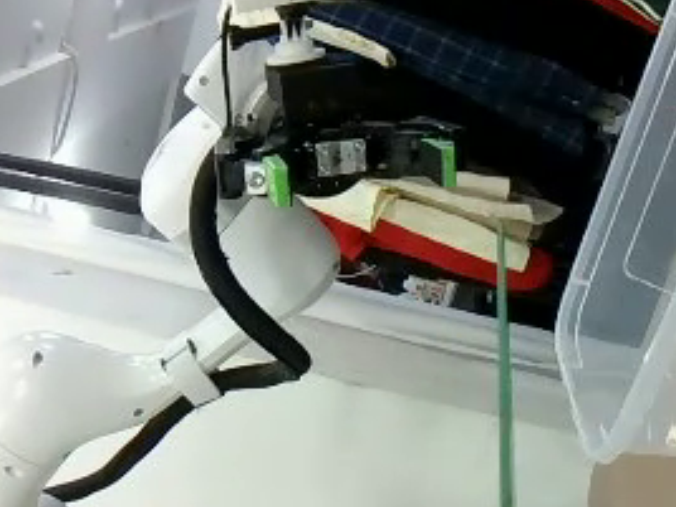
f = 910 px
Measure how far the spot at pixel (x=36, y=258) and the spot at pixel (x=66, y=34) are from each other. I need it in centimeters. My estimate is 222.5 cm.
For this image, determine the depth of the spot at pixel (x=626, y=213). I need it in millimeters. Roughly 666 mm from the viewpoint.
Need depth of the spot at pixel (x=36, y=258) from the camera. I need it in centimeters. It's about 199.1 cm away.
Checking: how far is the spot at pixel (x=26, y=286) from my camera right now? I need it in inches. I'd estimate 73.6 in.
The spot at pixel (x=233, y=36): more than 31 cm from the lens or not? yep
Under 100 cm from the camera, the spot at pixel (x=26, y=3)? nope
